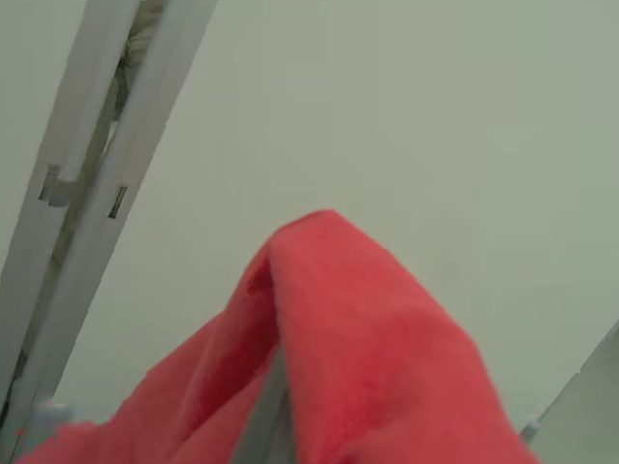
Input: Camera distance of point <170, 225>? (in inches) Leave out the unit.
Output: 19.3
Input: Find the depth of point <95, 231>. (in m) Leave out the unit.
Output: 0.468
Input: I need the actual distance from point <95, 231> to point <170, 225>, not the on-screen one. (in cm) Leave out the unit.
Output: 6.8
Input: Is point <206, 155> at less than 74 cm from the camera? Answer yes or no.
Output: Yes.
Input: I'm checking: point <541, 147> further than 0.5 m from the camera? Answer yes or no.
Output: Yes.
